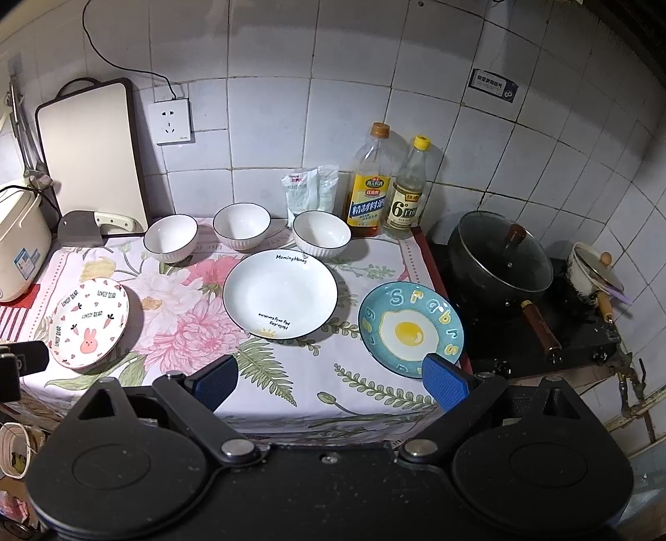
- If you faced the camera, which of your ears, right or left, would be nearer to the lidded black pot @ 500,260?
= left
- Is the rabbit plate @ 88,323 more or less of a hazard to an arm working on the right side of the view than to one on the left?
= less
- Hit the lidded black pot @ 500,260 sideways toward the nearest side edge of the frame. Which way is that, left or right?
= right
